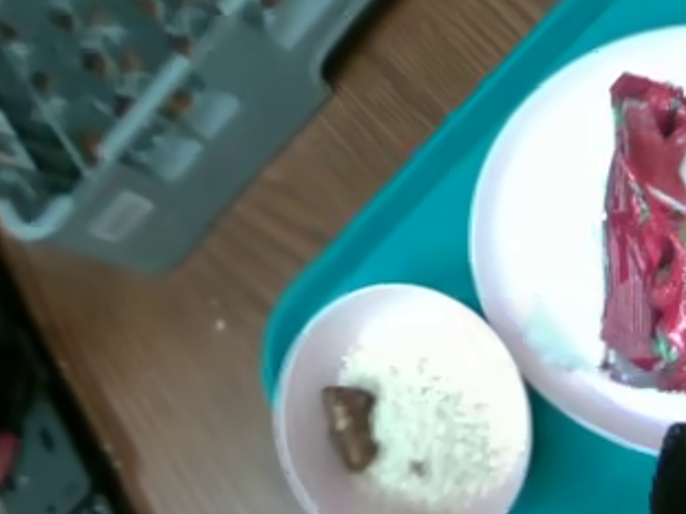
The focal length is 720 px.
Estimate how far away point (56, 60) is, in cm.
50.2
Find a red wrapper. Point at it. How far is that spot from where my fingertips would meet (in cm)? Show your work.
Where the fingertips would meet: pixel (305, 460), depth: about 9.5 cm
Red wrapper: pixel (673, 336), depth: about 26.5 cm
Forward = object depth - fingertip depth = 26.5 - 9.5 = 17.0 cm
Right of the fingertips: about 13.7 cm
Down from the fingertips: about 1.7 cm
Straight-line distance = sqrt(forward^2 + right^2 + down^2) = sqrt(17.0^2 + 13.7^2 + 1.7^2) = 21.9 cm
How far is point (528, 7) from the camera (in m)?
0.37
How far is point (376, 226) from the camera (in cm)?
37.6
